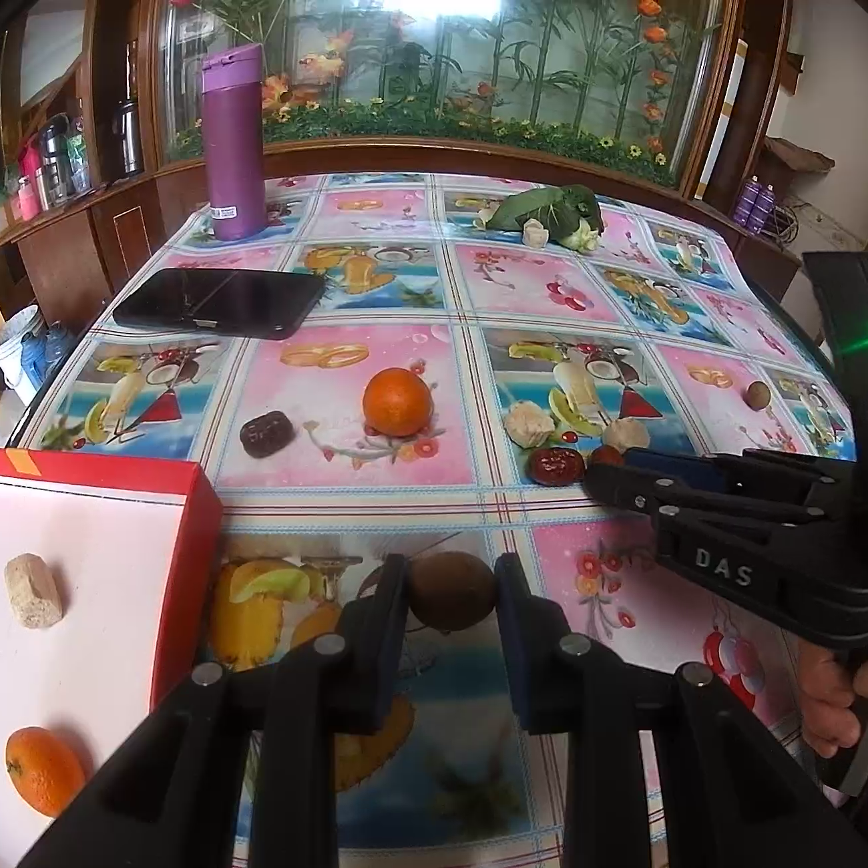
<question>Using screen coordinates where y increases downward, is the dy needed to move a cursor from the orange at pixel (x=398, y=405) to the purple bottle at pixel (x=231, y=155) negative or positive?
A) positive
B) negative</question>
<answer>B</answer>
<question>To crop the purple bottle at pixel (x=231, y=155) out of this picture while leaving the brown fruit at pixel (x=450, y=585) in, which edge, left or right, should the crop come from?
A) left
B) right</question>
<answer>A</answer>
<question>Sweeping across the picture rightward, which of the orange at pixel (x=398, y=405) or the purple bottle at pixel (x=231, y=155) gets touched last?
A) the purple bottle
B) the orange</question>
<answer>B</answer>
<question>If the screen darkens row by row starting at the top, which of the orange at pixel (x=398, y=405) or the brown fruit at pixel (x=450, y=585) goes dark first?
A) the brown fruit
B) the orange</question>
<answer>B</answer>
